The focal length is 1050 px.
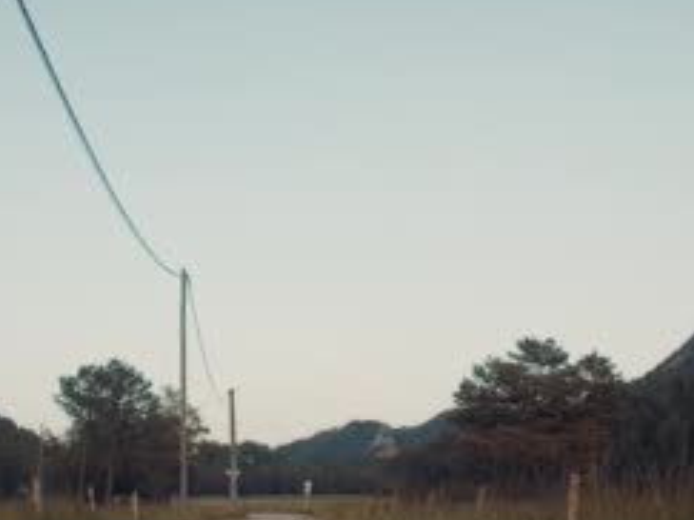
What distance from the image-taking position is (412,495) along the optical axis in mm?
32696

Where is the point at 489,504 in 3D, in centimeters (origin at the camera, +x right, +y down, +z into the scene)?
(227, 394, 1719)

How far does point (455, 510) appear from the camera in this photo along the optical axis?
20083mm

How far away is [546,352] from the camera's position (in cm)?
7909

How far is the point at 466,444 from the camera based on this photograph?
72808mm

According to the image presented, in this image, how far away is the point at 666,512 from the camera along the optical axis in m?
8.81

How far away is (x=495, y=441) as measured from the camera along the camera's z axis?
71543 mm

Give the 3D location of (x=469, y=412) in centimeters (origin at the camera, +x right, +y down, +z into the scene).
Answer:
(859, 1090, 7598)

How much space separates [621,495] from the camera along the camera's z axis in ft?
34.9

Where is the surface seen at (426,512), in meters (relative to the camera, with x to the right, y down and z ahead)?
(1.68, 5.42, 22.74)

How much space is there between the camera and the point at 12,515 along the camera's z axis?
18164 mm

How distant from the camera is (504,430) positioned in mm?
73330
